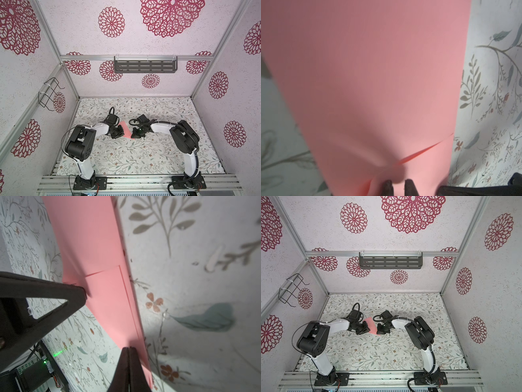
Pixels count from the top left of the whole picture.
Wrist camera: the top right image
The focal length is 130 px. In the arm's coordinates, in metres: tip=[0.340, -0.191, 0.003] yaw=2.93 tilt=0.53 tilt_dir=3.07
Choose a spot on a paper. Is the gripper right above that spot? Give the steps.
Paper: at (365, 85)
Spot straight below the gripper: (396, 184)
Error right in the image ≈ -0.016 m
Error up in the image ≈ 0.069 m
Image right, in the arm's axes = (cos(yaw), sin(yaw)) = (cos(2.93), sin(2.93)) = (-0.978, 0.210)
Image up, in the arm's axes = (-sin(yaw), cos(yaw)) = (-0.210, -0.978)
Move = error right · image right + error up · image up = -0.016 · (-0.978, 0.210) + 0.069 · (-0.210, -0.978) = (0.001, -0.071) m
New position = tip + move = (0.340, -0.191) + (0.001, -0.071) = (0.341, -0.262) m
Length of the move = √(0.001² + (-0.071)²) = 0.071 m
Lined up (within 0.02 m)? 0.071 ≥ 0.02, so no
